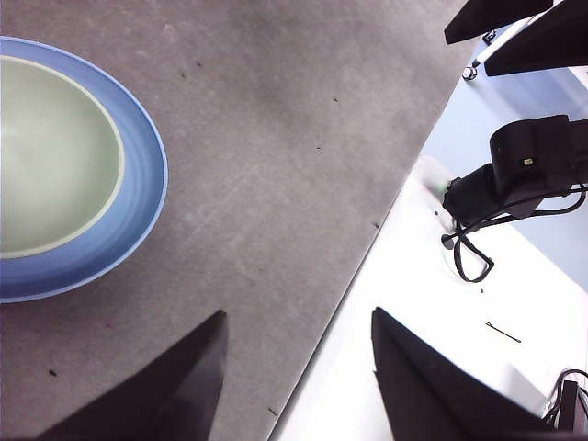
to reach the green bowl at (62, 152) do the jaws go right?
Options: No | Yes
No
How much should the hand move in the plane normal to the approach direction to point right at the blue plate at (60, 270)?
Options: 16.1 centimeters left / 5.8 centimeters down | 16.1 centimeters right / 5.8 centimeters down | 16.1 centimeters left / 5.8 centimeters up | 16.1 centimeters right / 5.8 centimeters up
16.1 centimeters left / 5.8 centimeters down
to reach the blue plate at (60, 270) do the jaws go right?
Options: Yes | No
No
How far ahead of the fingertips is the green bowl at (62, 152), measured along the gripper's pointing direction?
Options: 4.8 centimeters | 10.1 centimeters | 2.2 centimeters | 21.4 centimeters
21.4 centimeters
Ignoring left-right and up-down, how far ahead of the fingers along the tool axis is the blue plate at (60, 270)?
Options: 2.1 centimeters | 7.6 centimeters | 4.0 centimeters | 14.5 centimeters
14.5 centimeters
